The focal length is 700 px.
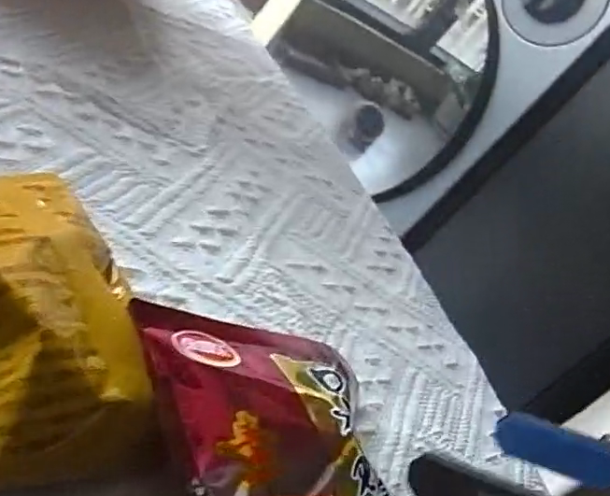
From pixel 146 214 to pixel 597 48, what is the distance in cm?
87.2

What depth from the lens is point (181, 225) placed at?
0.26 meters

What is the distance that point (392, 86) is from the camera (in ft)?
3.91

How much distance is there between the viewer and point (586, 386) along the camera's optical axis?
0.90 meters

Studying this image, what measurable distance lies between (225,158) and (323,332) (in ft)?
0.31

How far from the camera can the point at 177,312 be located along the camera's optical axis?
0.19 meters

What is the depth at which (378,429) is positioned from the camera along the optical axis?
0.24 metres

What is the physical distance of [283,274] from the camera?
10.80 inches

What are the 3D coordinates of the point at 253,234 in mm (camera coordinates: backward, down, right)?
(-280, -5, -20)

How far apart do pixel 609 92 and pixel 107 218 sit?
34.34 inches

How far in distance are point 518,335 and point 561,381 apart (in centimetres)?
9.6

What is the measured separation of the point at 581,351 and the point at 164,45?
739mm

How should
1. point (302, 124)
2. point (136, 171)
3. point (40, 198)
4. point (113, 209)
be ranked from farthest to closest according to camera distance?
point (302, 124)
point (136, 171)
point (113, 209)
point (40, 198)

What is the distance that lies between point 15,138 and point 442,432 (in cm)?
19.7

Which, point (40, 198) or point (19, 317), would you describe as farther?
point (40, 198)

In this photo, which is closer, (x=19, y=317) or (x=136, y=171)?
(x=19, y=317)

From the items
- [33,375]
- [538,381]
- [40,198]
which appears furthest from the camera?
[538,381]

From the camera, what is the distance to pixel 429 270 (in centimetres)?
110.2

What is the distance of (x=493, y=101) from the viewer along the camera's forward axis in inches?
40.59

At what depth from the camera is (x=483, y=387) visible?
318 millimetres

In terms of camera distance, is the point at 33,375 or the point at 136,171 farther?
the point at 136,171

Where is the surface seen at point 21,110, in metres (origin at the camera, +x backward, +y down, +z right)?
(-0.244, -0.054, -0.104)

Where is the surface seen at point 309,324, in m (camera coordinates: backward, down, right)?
(-0.261, 0.029, 0.002)
